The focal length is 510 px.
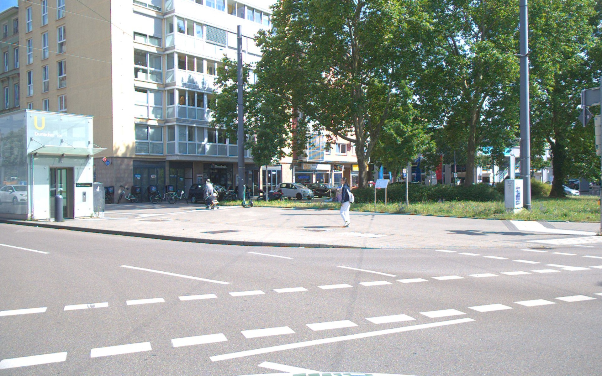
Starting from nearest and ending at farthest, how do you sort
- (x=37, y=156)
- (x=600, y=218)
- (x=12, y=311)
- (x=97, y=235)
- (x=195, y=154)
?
(x=12, y=311), (x=97, y=235), (x=600, y=218), (x=37, y=156), (x=195, y=154)

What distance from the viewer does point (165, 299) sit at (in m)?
6.55

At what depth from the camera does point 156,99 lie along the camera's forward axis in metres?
40.1

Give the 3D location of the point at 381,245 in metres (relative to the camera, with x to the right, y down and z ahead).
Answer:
(1.87, 1.44, 12.57)

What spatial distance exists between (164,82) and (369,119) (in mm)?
16547

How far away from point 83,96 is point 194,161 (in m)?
9.83

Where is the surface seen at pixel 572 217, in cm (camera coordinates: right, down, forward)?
(979, 114, 1862)

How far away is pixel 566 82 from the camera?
38.0 meters

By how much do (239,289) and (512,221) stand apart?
1342cm

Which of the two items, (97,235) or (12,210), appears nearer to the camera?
(97,235)

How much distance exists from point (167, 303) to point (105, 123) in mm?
34447

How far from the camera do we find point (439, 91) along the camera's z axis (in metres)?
38.4

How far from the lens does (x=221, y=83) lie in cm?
3646

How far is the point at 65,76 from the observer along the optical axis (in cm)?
4213

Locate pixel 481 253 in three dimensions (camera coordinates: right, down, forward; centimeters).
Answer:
(388, 144, 1121)

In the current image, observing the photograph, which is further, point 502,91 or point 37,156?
point 502,91

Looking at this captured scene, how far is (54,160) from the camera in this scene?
68.7 ft

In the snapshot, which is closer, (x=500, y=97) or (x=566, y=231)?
(x=566, y=231)

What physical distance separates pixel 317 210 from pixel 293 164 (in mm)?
29463

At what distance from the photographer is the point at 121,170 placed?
37.5 meters

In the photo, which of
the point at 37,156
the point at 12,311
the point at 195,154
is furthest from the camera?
the point at 195,154

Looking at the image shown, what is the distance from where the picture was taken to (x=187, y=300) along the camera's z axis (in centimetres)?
645

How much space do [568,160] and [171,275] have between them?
40.6m
